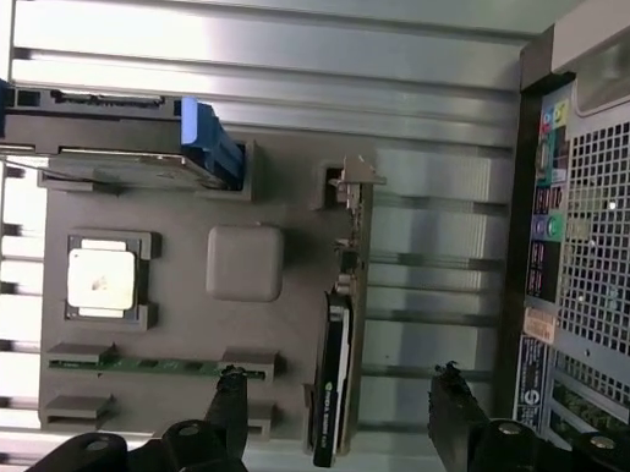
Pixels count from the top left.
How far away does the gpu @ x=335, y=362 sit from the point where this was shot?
It's 10.0 inches away.
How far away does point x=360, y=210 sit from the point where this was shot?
It's 10.1 inches away.
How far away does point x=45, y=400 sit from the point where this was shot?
It's 12.8 inches away.
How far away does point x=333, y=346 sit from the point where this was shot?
It's 10.0 inches away.
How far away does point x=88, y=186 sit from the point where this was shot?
It's 11.2 inches away.
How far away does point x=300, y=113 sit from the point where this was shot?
It's 13.0 inches away.
